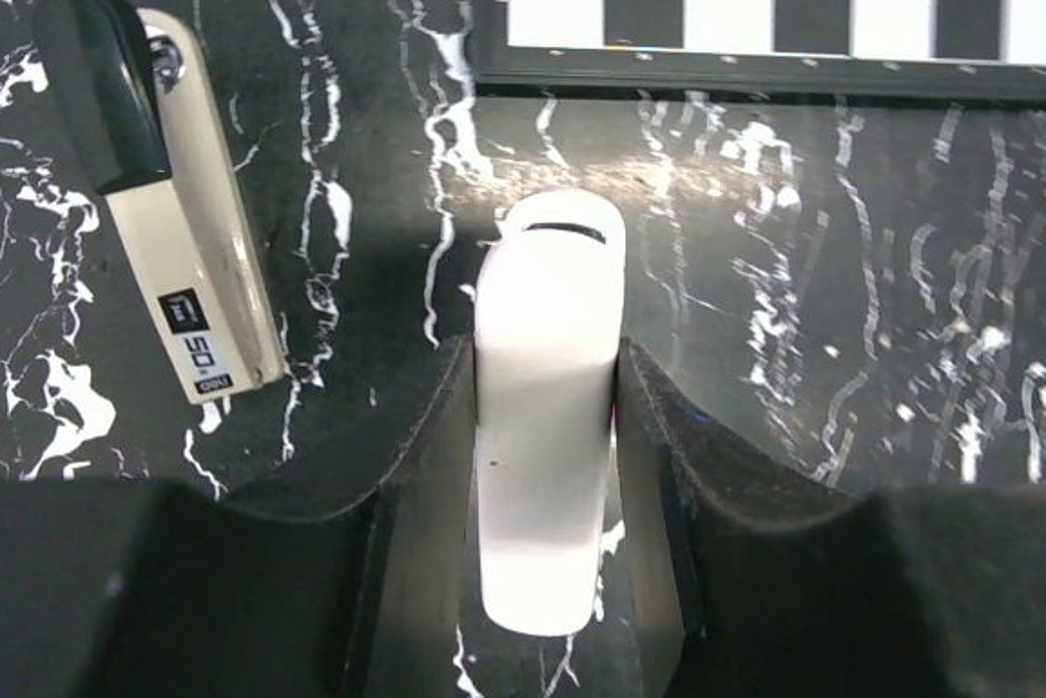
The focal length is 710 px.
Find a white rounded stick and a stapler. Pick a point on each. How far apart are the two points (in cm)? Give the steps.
White rounded stick: pixel (550, 294), depth ≈ 12.8 cm
Stapler: pixel (125, 71), depth ≈ 22.7 cm
Difference in the image plane ≈ 15.4 cm
Depth difference = 22.7 - 12.8 = 9.9 cm
Total distance = √(difference in the image plane² + depth difference²) = √(15.4² + 9.9²) = 18.3 cm
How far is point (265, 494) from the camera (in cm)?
7.2
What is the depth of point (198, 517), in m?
0.036
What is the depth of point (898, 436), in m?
0.334
